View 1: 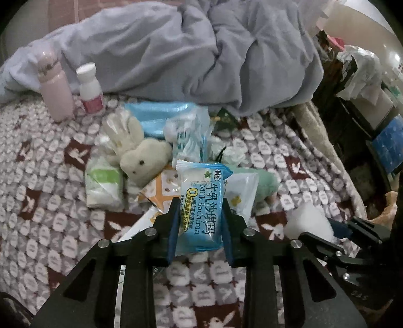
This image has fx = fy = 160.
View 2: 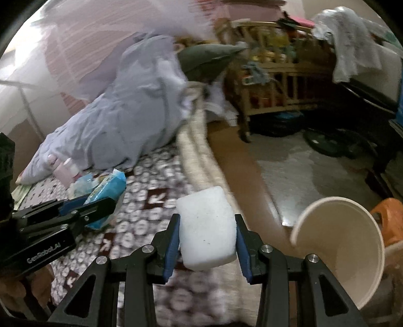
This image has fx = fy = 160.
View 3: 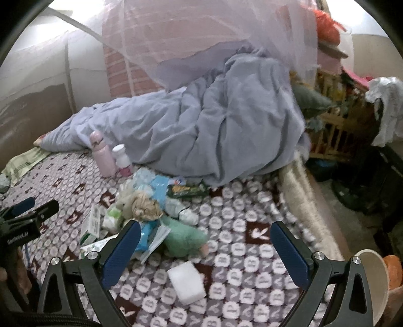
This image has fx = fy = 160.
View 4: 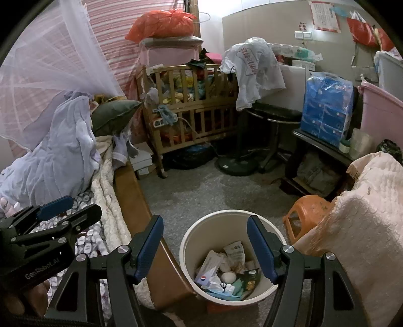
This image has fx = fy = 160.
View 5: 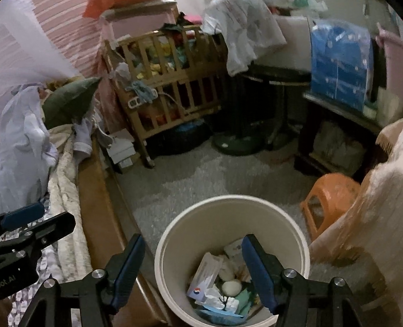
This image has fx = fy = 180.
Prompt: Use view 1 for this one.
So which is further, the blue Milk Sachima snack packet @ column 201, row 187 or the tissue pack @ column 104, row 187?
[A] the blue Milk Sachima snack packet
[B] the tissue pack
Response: [B]

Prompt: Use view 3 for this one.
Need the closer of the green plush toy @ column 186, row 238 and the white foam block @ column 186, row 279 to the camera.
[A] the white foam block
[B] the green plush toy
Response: [A]

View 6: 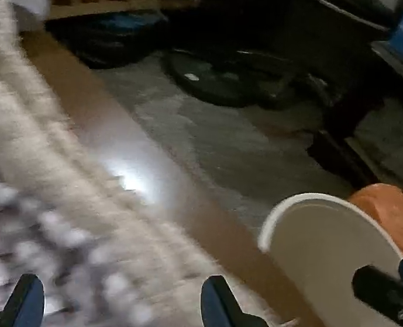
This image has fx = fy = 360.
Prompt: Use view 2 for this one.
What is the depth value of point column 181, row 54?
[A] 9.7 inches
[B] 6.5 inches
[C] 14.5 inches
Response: [C]

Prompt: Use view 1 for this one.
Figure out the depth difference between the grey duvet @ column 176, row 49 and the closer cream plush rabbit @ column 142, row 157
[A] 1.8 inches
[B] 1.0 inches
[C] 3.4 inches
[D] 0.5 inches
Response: [A]

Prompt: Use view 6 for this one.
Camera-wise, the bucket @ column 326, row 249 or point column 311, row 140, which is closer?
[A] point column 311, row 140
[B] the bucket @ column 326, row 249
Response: [B]

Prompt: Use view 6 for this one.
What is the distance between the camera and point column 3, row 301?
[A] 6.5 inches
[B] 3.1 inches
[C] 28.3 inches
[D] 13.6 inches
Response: [A]

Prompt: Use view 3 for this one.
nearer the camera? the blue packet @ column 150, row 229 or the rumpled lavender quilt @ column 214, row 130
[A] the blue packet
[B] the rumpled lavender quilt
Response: [A]

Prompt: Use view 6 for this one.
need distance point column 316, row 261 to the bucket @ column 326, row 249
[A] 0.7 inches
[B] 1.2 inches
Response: [B]

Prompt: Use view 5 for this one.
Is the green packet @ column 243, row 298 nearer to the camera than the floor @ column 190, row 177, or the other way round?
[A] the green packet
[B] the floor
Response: [A]

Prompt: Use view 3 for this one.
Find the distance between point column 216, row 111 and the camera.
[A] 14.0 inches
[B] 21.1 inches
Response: [A]

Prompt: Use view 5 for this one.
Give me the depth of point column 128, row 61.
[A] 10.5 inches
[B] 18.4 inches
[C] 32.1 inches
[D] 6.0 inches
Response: [C]

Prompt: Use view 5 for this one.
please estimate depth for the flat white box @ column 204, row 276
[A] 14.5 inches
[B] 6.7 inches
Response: [A]

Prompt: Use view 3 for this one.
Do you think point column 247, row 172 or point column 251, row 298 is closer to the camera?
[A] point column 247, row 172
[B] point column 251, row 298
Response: [B]

